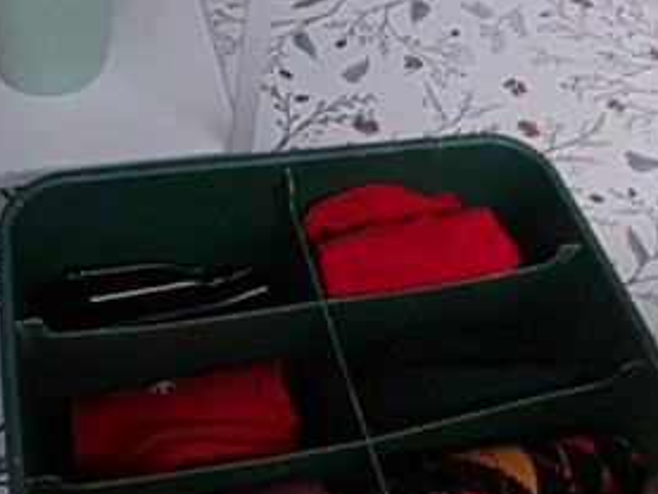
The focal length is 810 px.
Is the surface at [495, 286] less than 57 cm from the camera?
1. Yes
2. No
1
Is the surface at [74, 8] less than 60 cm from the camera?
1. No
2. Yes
2
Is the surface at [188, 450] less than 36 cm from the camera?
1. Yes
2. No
1
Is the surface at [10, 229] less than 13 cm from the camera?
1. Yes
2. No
2
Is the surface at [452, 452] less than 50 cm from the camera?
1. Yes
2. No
1
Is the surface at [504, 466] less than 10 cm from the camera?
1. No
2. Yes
1
